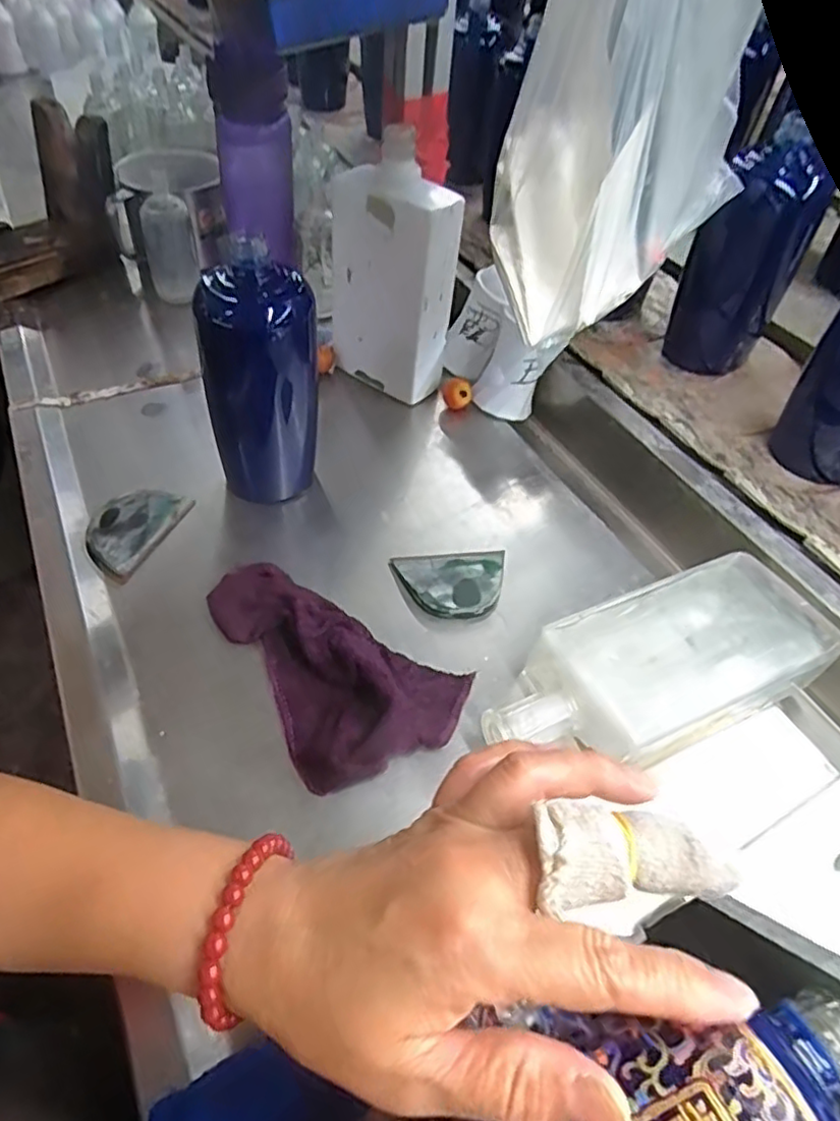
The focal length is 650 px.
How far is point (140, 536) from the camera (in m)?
0.50
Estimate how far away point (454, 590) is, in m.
0.46
